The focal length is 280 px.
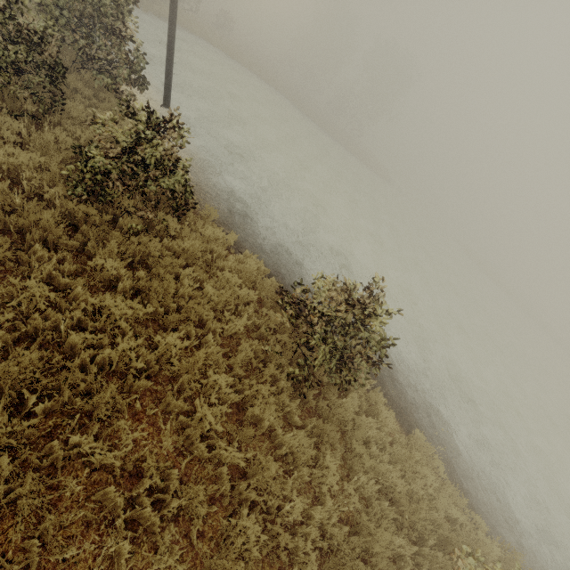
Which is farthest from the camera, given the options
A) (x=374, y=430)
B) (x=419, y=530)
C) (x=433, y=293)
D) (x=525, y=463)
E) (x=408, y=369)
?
(x=433, y=293)

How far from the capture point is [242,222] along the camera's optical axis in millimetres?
9453

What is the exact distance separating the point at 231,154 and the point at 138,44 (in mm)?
5231

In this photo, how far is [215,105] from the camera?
16375mm

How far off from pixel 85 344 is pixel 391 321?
10.8 m

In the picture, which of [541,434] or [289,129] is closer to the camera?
[541,434]

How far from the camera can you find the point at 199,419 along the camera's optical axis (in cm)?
450

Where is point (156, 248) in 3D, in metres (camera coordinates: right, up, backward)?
(-2.64, 0.76, -5.84)

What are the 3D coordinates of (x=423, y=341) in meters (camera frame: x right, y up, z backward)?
(6.20, -2.53, -12.76)

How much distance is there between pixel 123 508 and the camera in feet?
10.9

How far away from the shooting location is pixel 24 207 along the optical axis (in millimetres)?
4707

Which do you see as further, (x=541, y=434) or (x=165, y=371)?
(x=541, y=434)

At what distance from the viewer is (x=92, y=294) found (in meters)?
4.74

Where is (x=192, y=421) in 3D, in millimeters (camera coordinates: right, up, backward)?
(-1351, -2003, -4176)

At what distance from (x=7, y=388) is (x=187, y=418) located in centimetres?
220

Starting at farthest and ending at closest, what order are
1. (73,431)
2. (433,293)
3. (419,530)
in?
1. (433,293)
2. (419,530)
3. (73,431)

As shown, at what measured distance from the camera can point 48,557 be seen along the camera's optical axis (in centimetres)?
270

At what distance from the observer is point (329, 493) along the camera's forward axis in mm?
4617

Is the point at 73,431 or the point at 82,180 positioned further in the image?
the point at 82,180

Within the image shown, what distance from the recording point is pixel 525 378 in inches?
837

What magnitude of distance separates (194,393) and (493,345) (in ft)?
81.1
